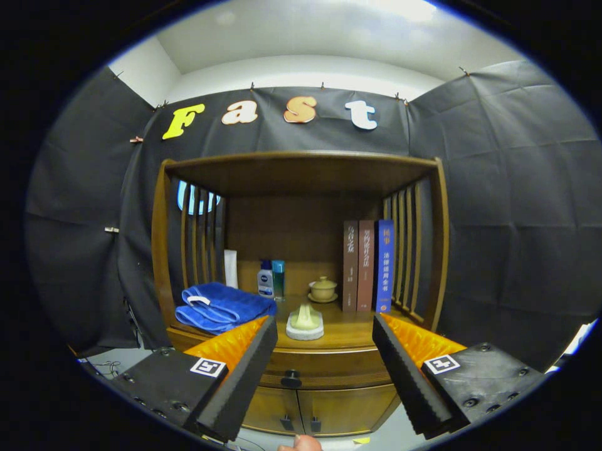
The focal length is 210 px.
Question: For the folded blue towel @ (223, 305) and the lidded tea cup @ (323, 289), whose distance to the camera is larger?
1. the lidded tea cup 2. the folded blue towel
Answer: 1.

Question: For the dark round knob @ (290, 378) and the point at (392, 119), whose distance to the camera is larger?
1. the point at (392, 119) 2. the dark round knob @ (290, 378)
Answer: 1.

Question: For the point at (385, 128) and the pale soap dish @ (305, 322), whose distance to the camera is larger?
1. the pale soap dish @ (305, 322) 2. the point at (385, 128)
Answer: 2.

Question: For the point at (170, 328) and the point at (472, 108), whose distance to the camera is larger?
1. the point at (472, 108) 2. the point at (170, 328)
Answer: 1.

